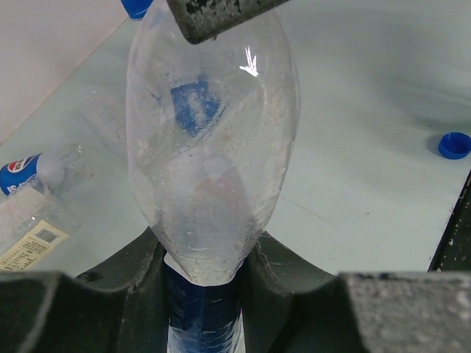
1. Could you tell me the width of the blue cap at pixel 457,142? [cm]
Close to 3.4cm.
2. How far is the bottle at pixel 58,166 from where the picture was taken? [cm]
The depth is 48.0cm.
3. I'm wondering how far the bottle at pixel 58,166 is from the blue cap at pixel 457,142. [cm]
Estimated: 52.6cm.
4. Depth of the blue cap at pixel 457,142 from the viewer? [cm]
Around 35.5cm.
